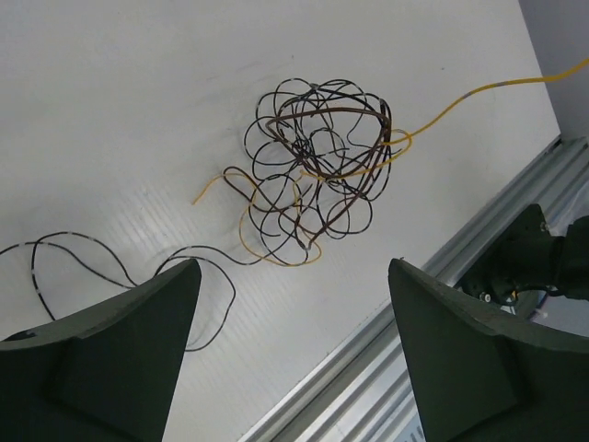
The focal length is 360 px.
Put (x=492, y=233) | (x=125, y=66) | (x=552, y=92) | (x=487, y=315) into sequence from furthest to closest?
(x=552, y=92), (x=492, y=233), (x=125, y=66), (x=487, y=315)

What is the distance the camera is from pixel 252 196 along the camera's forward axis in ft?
1.02

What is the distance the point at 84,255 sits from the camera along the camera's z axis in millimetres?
247

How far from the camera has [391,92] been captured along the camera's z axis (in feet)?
1.30

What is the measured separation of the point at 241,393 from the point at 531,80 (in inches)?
23.15

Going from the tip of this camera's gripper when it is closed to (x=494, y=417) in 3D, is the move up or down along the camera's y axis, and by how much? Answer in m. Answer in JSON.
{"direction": "down", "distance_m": 0.021}

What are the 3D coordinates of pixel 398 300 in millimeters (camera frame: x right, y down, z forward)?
(39, 28, 136)

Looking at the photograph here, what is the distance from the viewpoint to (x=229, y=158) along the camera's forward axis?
0.989 feet

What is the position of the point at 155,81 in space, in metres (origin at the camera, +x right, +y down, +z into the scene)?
(-0.108, -0.111, 0.275)

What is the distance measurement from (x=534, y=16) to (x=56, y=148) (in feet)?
2.25

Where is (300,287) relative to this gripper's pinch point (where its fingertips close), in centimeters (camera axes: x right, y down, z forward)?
(0.5, 3.8, 18.0)

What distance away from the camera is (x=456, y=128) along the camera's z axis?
1.471ft

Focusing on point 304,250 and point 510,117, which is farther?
point 510,117

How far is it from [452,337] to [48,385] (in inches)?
3.37

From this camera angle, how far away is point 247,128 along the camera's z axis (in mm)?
310

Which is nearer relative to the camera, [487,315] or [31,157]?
[487,315]

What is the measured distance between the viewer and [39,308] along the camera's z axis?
0.23 m

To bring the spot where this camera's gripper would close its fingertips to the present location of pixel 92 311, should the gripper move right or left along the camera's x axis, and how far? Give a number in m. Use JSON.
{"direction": "left", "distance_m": 0.050}

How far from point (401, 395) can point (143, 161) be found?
34.3cm

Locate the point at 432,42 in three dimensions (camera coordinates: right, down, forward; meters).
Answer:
(0.164, -0.222, 0.432)

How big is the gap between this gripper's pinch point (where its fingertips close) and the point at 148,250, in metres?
0.16

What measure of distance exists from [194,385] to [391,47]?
0.39 meters

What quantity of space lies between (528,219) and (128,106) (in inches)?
20.53

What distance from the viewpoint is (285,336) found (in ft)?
1.05

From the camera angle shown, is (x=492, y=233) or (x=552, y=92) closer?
(x=492, y=233)

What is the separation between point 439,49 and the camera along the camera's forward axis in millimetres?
438

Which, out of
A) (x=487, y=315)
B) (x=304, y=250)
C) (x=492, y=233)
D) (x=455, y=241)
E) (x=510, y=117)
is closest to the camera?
(x=487, y=315)
